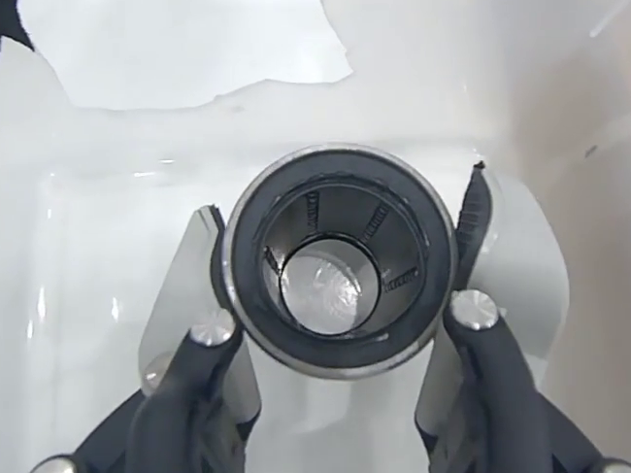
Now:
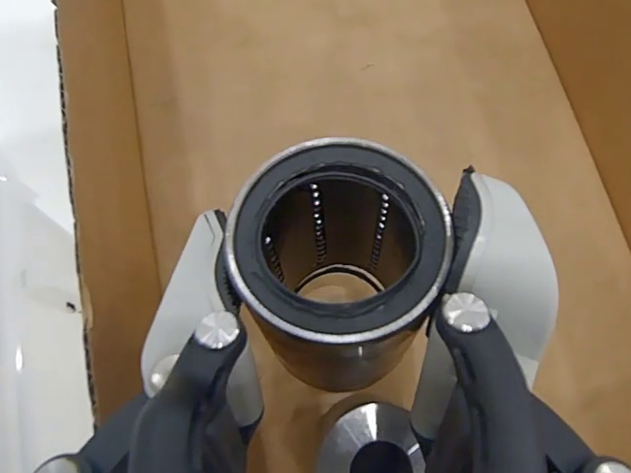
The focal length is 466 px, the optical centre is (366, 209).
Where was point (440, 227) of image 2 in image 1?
moved
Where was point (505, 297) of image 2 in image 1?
moved
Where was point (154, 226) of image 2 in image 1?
hidden
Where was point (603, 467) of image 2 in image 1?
on the gripper
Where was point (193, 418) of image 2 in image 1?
on the gripper
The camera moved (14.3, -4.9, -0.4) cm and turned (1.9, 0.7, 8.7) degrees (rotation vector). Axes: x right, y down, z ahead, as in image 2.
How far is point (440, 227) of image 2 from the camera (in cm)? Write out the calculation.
In image 1: it moved, so can't triangulate
Depth by eye ≈ 10.5 cm
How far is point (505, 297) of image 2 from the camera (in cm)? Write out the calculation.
In image 1: it moved, so can't triangulate
Depth by eye ≈ 9.9 cm
